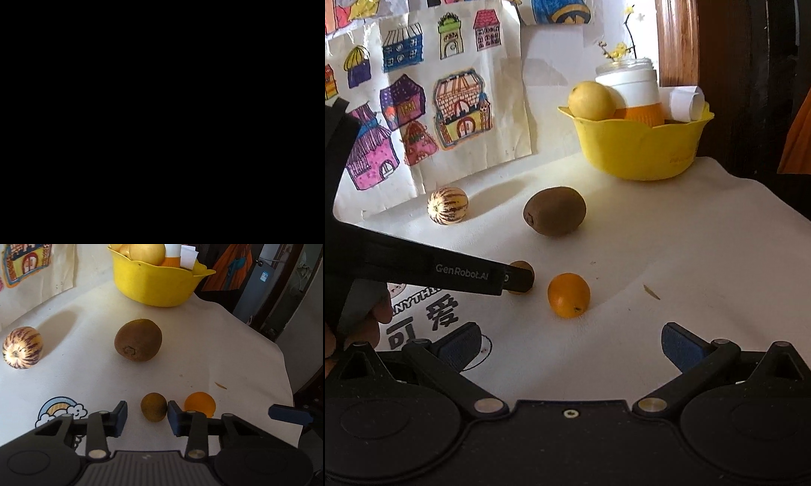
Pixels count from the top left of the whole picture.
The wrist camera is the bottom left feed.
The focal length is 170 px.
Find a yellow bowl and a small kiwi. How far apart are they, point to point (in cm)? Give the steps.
Yellow bowl: pixel (153, 281), depth: about 25.1 cm
Small kiwi: pixel (153, 407), depth: about 16.0 cm
Gap across the image: about 17.5 cm
Depth gap = 25.1 - 16.0 = 9.1 cm
Total distance = sqrt(gap across the image^2 + depth gap^2) = sqrt(17.5^2 + 9.1^2) = 19.7 cm
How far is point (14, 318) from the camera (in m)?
0.172
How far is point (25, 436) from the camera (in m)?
0.061
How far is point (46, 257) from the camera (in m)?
0.175
